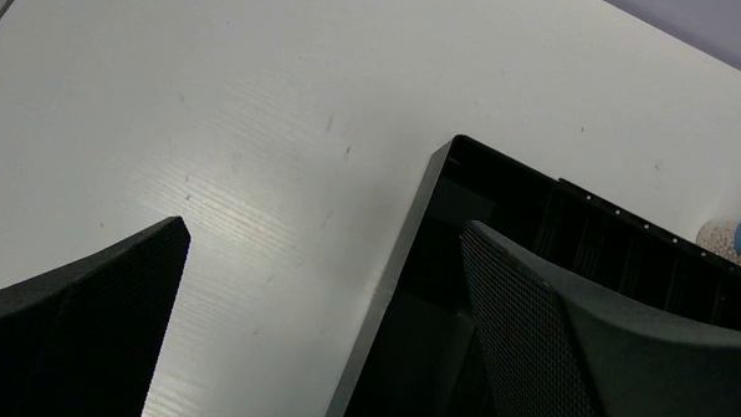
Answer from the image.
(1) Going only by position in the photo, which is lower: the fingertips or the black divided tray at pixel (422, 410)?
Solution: In the photo, the black divided tray at pixel (422, 410) appears lower than the fingertips.
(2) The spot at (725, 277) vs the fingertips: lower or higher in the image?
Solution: In the image, the spot at (725, 277) appears lower than the fingertips.
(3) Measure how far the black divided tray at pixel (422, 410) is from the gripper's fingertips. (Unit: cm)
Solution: About 27.8 cm straight-line.
